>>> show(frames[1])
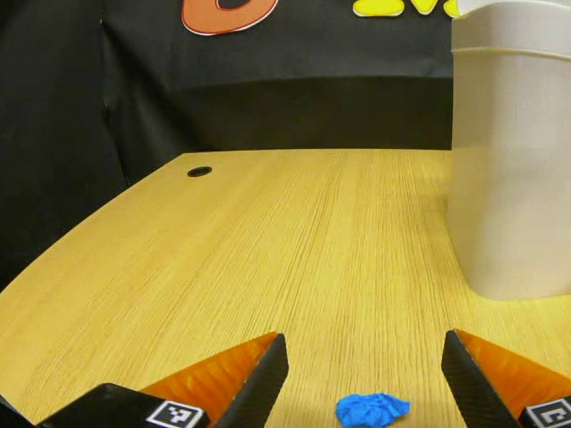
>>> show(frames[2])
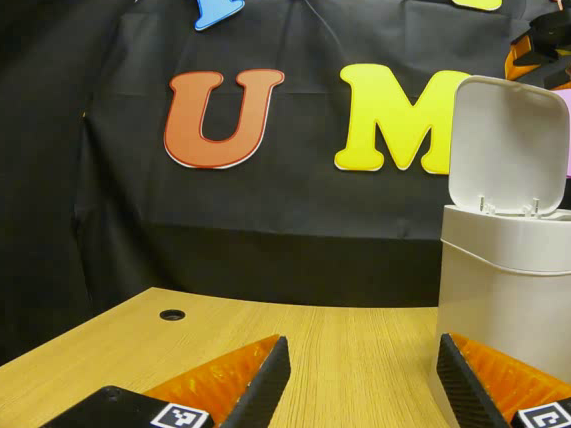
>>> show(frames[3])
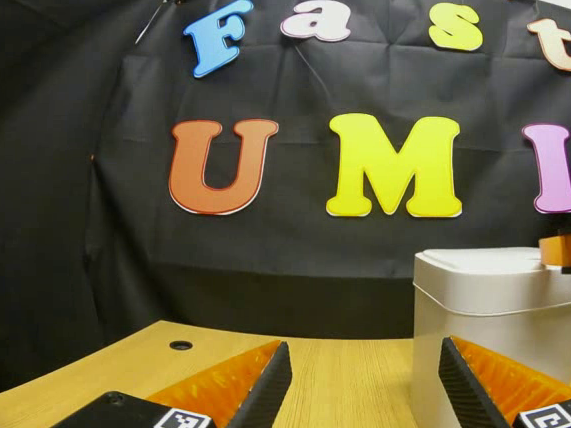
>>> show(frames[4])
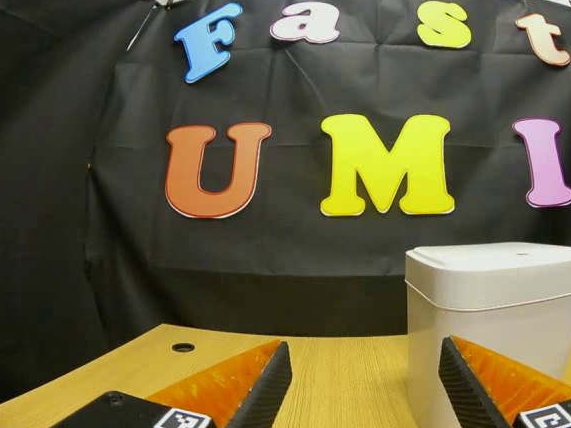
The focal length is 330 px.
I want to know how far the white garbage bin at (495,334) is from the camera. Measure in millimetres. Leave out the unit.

213

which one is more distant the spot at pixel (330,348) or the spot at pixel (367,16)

spot at pixel (367,16)

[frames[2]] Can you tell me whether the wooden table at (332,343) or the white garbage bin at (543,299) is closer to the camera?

white garbage bin

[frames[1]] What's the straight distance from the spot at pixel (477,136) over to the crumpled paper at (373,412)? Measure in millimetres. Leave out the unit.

234

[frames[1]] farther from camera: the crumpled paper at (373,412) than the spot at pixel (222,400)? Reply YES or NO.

YES

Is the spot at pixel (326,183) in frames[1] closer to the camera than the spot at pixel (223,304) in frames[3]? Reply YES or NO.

YES

